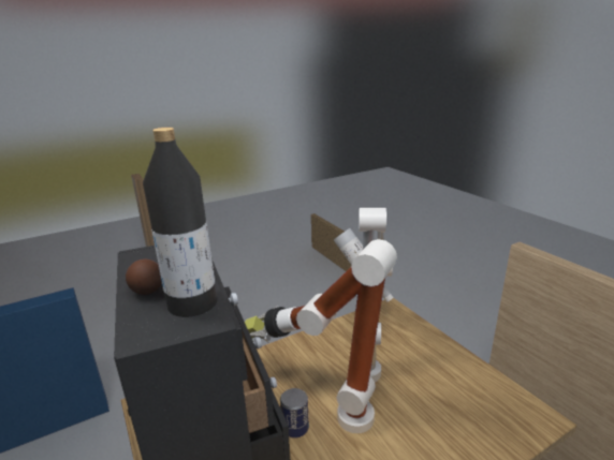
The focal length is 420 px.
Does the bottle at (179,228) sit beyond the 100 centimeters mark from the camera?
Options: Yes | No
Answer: No
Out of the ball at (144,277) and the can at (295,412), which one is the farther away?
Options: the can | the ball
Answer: the can
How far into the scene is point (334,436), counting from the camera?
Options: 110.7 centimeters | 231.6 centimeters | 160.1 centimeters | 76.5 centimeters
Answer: 110.7 centimeters
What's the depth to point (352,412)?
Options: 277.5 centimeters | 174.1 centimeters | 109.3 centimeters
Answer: 109.3 centimeters
